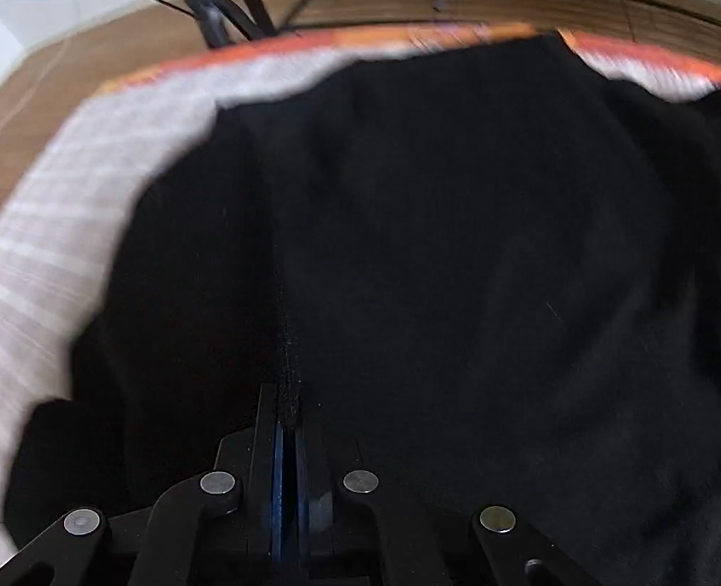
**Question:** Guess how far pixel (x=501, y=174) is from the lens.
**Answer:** 16.4cm

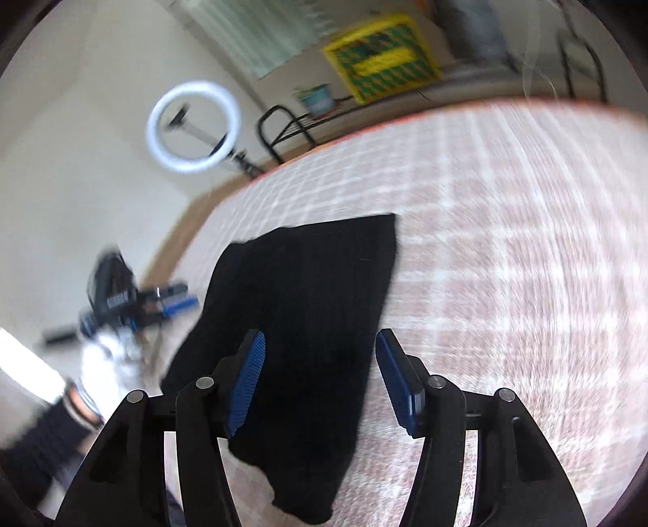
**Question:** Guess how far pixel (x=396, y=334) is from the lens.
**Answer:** 16.8cm

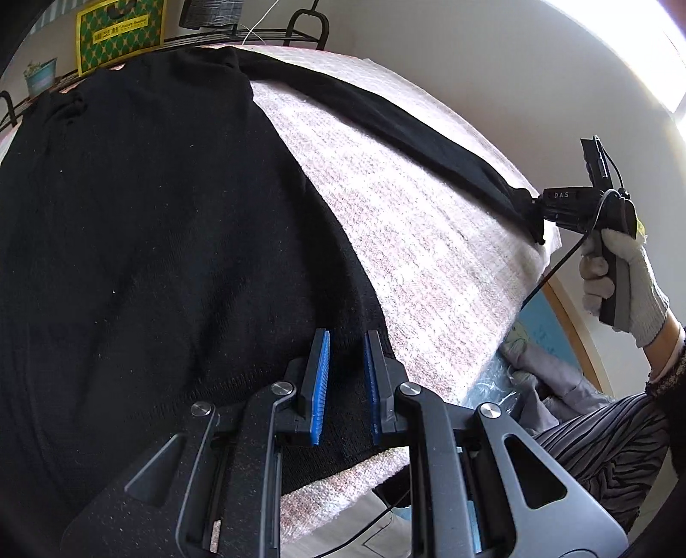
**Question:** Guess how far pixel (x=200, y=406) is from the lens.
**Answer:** 6.4cm

